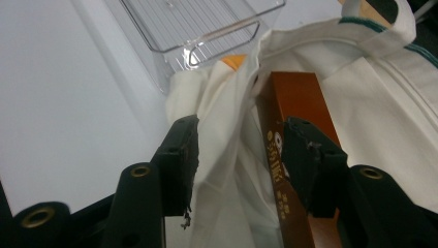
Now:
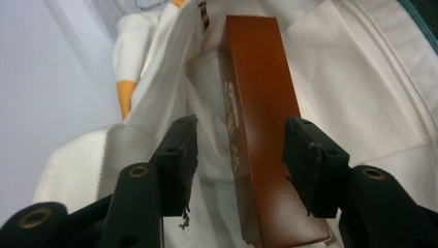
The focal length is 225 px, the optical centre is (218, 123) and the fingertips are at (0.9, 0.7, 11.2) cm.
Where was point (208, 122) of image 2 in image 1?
[252, 170]
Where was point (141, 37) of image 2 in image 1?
[194, 90]
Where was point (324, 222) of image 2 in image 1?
out of view
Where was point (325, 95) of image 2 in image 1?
[362, 142]
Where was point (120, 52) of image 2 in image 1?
[175, 103]
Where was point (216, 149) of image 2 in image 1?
[262, 196]
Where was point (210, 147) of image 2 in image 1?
[256, 194]
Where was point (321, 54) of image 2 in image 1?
[357, 105]
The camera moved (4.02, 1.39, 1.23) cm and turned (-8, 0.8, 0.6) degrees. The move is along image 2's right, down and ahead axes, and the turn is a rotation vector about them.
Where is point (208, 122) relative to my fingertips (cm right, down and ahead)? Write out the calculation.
In image 1: (252, 170)
Lens distortion: small
Without the rotation = (252, 170) rotated by (8, -0.8, -0.6) degrees = (248, 138)
Disparity in x = 248 − 208 = 40 px
Pixels from centre = 248 − 218 = 30 px
Depth = (focal length × move right − pixels from centre × move ahead) / disparity = (225 × 4.02 − 30 × 1.23) / 40 = (904.5 − 36.9) / 40 = 867.6 / 40 = 21.7 cm
Right of the camera = (x − centre x) × depth / focal length = (208 − 218) × 21.7 / 225 = -1.0 cm
Down from the camera = (y − centre y) × depth / focal length = (122 − 123) × 21.7 / 225 = -0.1 cm
From the fingertips = (right, down, depth) − fingertips = (-1.0, -0.1, 21.7) − (0.9, 0.7, 11.2) = (-1.9, -0.8, 10.5) cm
Is that point where the fingertips would close? no
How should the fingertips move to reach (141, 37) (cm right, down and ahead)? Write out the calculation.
In image 1: (194, 90)
Lens distortion: small
Without the rotation = (194, 90) rotated by (8, -0.8, -0.6) degrees = (189, 57)
Disparity in x = 189 − 141 = 48 px
Pixels from centre = 189 − 218 = -29 px
Depth = (focal length × move right − pixels from centre × move ahead) / disparity = (225 × 4.02 − (-29) × 1.23) / 48 = (904.5 − (-35.67)) / 48 = 940.17 / 48 = 19.6 cm
Right of the camera = (x − centre x) × depth / focal length = (141 − 218) × 19.6 / 225 = -6.7 cm
Down from the camera = (y − centre y) × depth / focal length = (37 − 123) × 19.6 / 225 = -7.5 cm
From the fingertips = (right, down, depth) − fingertips = (-6.7, -7.5, 19.6) − (0.9, 0.7, 11.2) = (-7.6, -8.2, 8.4) cm
Is that point where the fingertips would close? no
